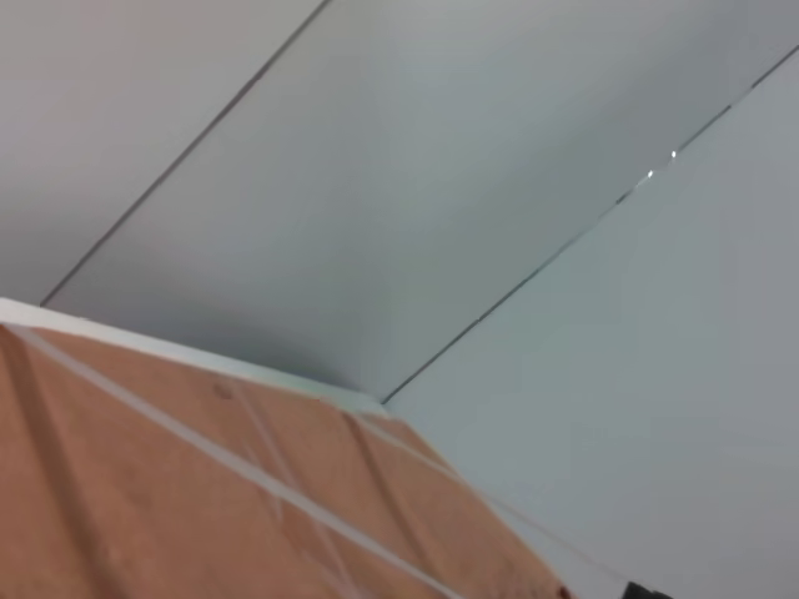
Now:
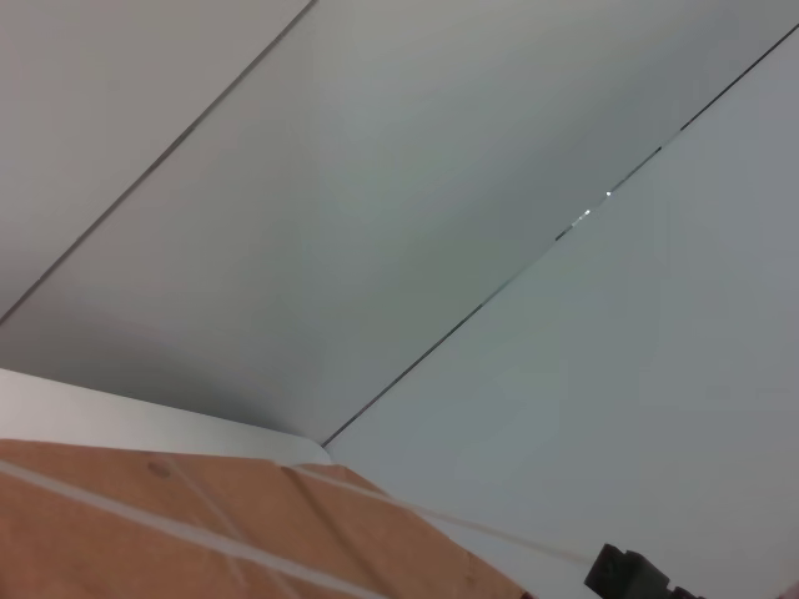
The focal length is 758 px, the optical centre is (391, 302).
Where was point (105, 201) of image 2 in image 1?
[174, 154]
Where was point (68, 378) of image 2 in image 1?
[135, 328]
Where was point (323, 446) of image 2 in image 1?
[383, 403]
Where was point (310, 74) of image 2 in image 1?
[376, 26]
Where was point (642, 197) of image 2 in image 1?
[710, 157]
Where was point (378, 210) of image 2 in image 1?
[439, 167]
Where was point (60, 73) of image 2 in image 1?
[133, 24]
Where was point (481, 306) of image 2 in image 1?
[539, 267]
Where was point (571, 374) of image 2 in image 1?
[630, 337]
